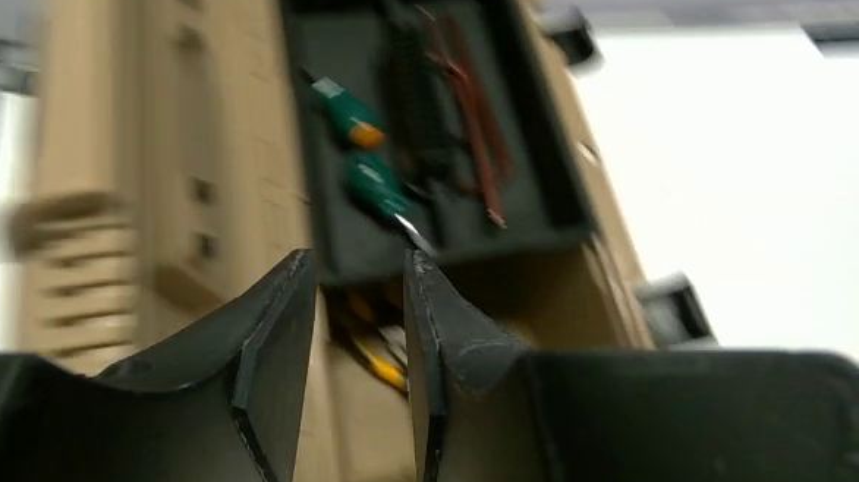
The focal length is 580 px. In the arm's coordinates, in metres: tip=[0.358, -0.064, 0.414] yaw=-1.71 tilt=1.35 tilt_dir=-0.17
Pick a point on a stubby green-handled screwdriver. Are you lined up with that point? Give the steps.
Stubby green-handled screwdriver: pixel (349, 115)
Where the gripper would land if it went straight down: (329, 389)
Error right in the picture ≈ 0.008 m
Error up in the picture ≈ 0.213 m
Picture right, in the arm's axes = (cos(yaw), sin(yaw)) = (cos(-1.71), sin(-1.71)) = (-0.139, -0.990)
Picture up, in the arm's axes = (-sin(yaw), cos(yaw)) = (0.990, -0.139)
Move = error right × picture right + error up × picture up = 0.008 × (-0.139, -0.990) + 0.213 × (0.990, -0.139) = (0.210, -0.038) m
Target = tip + move = (0.358, -0.064) + (0.210, -0.038) = (0.568, -0.102) m
Length of the move = √(0.210² + (-0.038)²) = 0.213 m
Lined up (within 0.02 m)? 0.213 ≥ 0.02, so no
